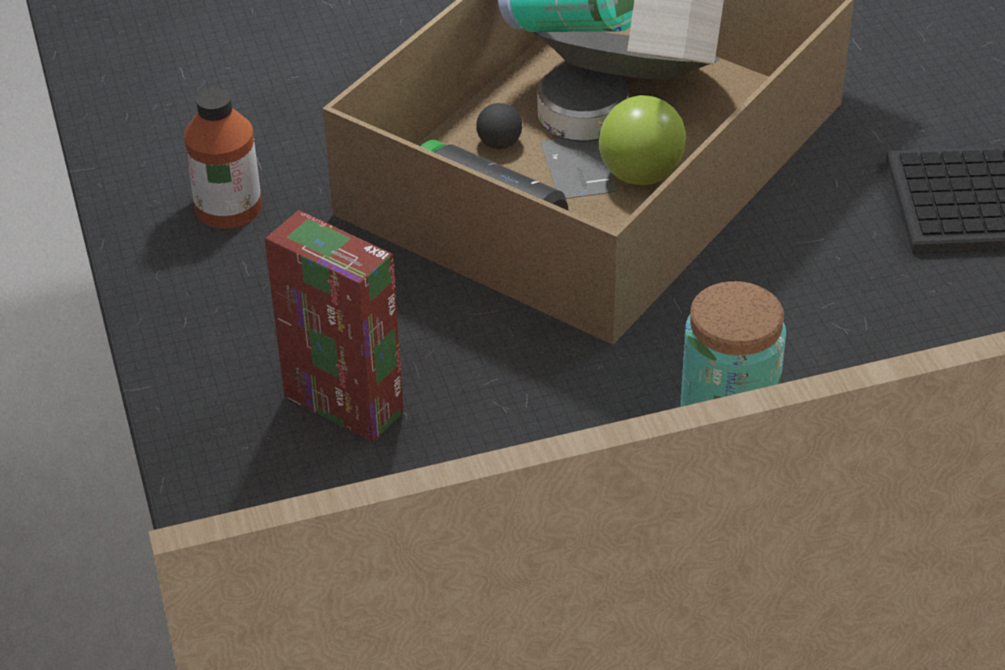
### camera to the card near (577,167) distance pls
roughly 1.89 m

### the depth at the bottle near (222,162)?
roughly 1.79 m

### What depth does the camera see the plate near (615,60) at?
roughly 1.85 m

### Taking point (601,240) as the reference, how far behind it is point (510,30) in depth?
roughly 0.33 m

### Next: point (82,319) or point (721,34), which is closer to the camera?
point (721,34)

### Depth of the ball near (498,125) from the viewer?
roughly 1.88 m

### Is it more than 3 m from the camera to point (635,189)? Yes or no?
no

